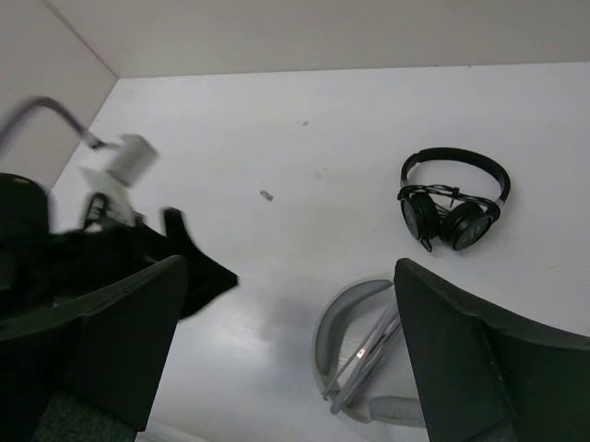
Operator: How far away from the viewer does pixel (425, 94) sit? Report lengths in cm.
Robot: approximately 65.6 cm
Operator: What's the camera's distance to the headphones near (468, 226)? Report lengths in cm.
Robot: approximately 46.4 cm
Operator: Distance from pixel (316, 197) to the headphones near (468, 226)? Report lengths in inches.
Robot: approximately 9.9 in
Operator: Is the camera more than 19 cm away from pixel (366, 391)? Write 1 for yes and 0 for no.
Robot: 1
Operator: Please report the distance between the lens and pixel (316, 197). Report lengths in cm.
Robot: approximately 62.0 cm
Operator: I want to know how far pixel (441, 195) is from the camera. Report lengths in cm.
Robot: approximately 49.8 cm
